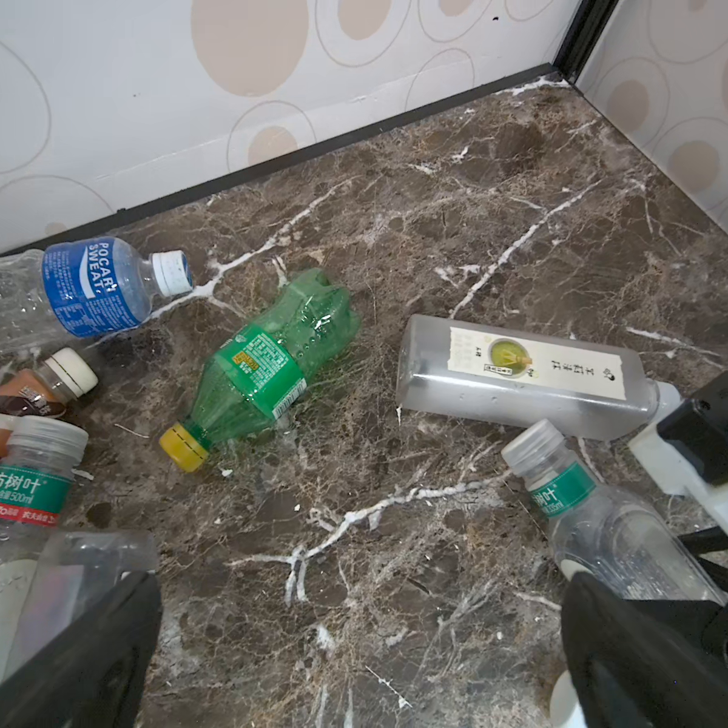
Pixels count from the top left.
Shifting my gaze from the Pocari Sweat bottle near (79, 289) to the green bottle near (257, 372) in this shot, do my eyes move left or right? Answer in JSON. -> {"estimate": "right"}
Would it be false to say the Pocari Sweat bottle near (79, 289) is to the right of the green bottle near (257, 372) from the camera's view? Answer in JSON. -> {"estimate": "yes"}
